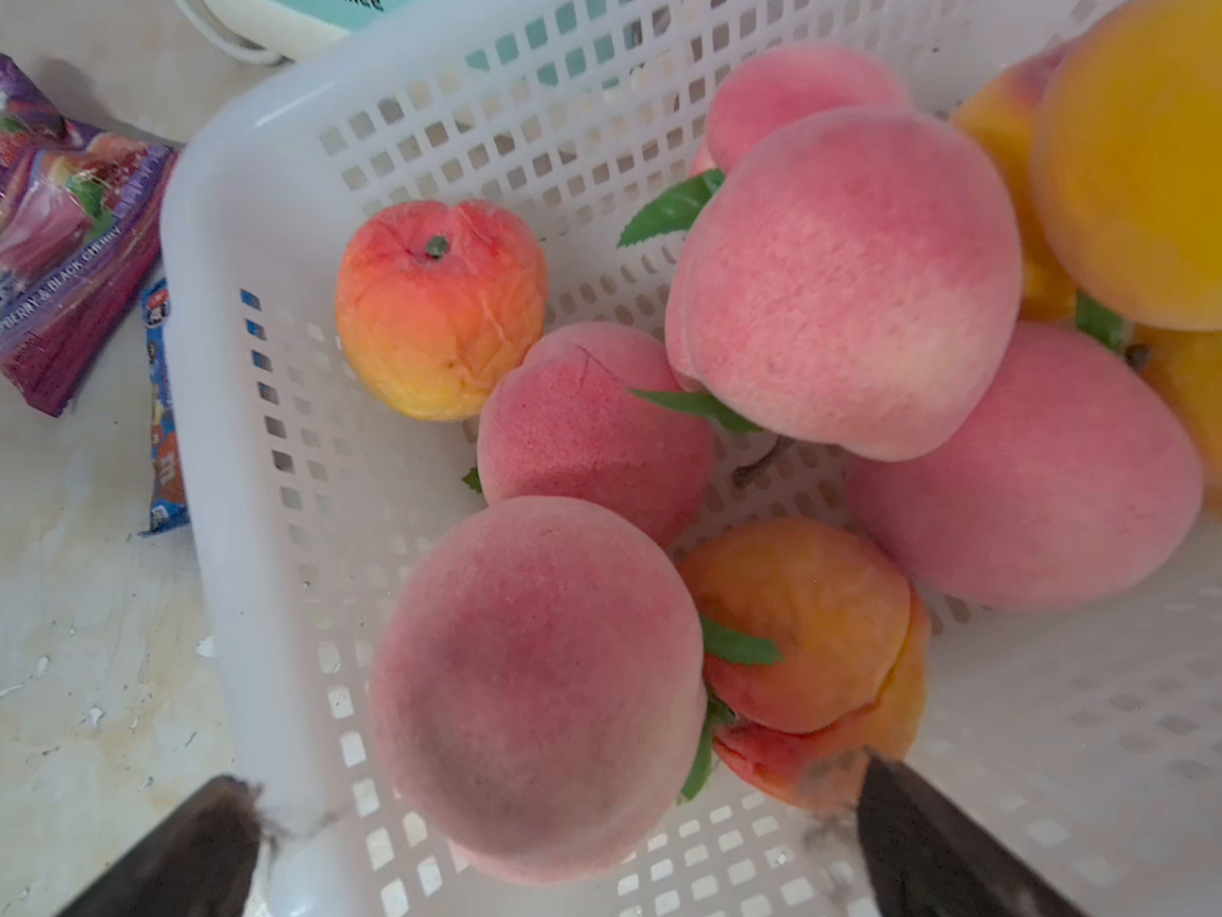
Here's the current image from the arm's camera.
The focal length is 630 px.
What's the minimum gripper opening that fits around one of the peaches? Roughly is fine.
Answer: Looks like 72 mm.
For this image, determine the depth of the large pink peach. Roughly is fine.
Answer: Roughly 121 mm.
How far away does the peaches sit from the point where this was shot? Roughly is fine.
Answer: The camera is 129 mm from the peaches.
